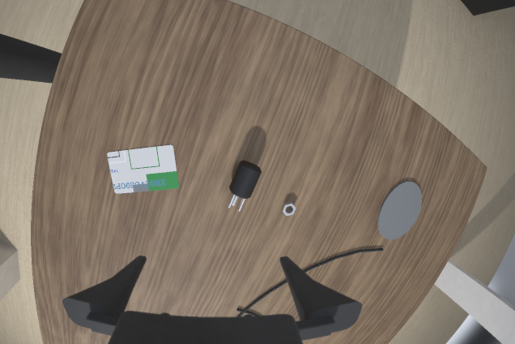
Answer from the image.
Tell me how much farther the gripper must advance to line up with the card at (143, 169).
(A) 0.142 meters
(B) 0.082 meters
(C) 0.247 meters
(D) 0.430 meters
(A) 0.142 meters
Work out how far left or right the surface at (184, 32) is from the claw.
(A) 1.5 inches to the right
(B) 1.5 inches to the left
(B) 1.5 inches to the left
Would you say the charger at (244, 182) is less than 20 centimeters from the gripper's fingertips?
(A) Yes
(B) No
(A) Yes
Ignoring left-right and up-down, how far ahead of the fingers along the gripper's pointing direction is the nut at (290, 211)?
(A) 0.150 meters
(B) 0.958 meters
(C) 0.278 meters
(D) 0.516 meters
(A) 0.150 meters
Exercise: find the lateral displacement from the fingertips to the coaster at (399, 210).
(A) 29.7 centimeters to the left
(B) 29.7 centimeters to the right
(B) 29.7 centimeters to the right
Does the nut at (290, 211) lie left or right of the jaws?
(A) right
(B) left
(A) right
